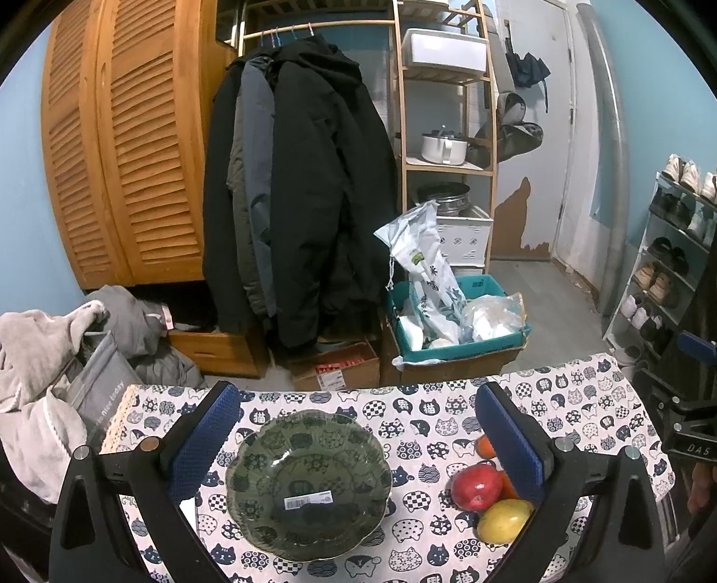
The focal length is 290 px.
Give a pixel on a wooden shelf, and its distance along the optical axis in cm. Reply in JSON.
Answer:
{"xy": [448, 168], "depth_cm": 77.1}

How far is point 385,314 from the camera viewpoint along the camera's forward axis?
780 millimetres

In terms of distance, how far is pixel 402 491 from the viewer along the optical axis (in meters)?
0.335

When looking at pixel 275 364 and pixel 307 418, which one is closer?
pixel 307 418

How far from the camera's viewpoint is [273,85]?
514mm

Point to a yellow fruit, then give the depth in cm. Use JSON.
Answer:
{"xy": [504, 521], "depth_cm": 24.0}

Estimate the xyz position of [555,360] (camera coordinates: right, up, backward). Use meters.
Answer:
(0.871, -0.296, -1.010)

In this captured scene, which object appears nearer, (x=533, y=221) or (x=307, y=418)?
(x=307, y=418)

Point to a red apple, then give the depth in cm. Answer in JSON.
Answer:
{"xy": [476, 480], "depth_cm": 29.8}

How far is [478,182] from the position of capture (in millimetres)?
1064

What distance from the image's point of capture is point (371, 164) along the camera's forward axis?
63.8 centimetres

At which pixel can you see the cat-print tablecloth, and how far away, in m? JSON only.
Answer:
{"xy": [432, 424], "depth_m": 0.445}

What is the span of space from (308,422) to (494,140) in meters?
0.897

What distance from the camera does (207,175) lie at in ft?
1.875

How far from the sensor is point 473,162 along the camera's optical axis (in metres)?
0.885

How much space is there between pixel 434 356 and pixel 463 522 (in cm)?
39.2

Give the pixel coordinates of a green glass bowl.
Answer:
(309,482)

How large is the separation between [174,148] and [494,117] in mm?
908

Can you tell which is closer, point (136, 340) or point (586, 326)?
point (136, 340)

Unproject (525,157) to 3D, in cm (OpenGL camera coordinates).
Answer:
(104.1, 84.3, -141.4)

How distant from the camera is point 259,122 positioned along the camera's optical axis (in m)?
0.519

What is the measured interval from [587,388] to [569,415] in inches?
3.78
